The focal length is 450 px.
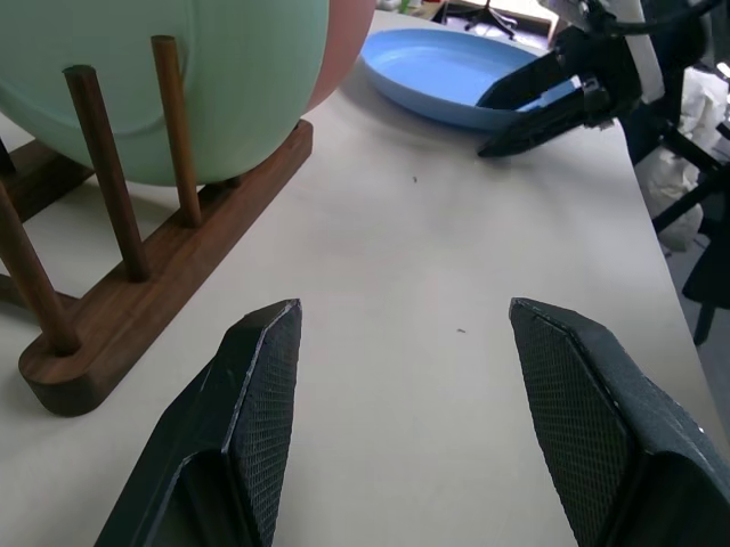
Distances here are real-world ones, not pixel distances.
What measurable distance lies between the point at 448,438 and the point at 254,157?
14.3cm

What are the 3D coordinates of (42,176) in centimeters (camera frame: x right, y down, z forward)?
(-16.1, -5.0, 22.1)

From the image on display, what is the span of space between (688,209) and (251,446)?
3.649 feet

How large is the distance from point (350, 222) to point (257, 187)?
0.054 meters

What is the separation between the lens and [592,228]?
28.4 centimetres

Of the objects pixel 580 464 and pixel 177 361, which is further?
pixel 177 361

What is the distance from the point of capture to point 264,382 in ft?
0.244

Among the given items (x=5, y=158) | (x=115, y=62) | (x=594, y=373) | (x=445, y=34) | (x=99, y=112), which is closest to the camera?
(x=594, y=373)

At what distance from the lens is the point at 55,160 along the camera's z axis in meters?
0.228

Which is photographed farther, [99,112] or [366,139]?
[366,139]

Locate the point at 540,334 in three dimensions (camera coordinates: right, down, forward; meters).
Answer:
(0.035, 0.012, 0.090)

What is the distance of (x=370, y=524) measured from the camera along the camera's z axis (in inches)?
5.43

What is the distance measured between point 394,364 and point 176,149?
0.122 m

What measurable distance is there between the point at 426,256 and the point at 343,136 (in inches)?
5.35

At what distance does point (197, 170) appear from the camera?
19.7 cm

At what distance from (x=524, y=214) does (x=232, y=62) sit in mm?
196

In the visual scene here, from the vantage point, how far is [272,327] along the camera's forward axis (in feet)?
0.270

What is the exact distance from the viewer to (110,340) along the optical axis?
0.501ft

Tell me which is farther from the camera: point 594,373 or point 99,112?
point 99,112

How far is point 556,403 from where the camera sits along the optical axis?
0.268ft

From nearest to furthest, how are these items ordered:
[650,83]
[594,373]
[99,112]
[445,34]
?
[594,373] → [99,112] → [650,83] → [445,34]

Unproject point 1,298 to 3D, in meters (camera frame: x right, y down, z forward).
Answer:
(-0.143, 0.009, 0.175)

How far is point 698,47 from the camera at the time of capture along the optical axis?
10.93 inches
